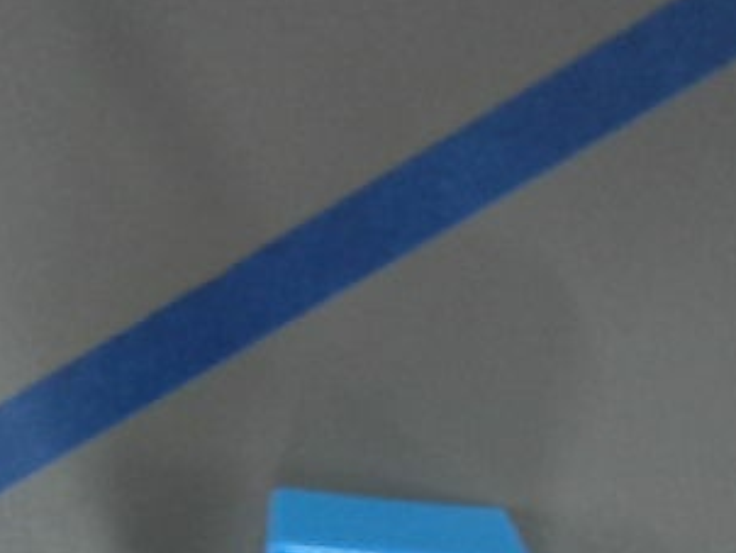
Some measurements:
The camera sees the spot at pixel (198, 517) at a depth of one hundred forty-eight millimetres.
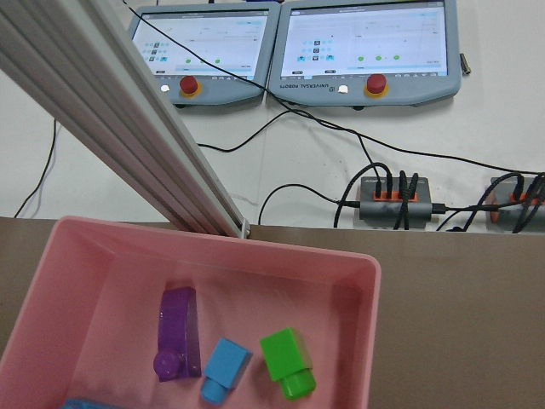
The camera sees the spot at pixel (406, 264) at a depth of four hundred twenty-nine millimetres.
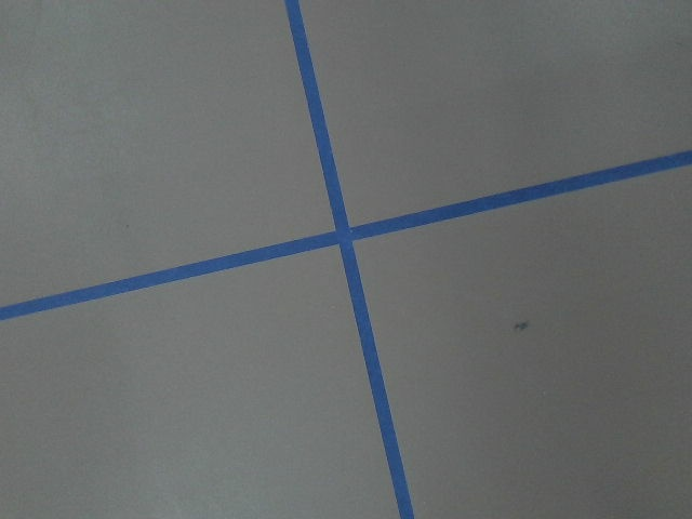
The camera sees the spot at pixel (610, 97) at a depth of three hundred fifty millimetres.
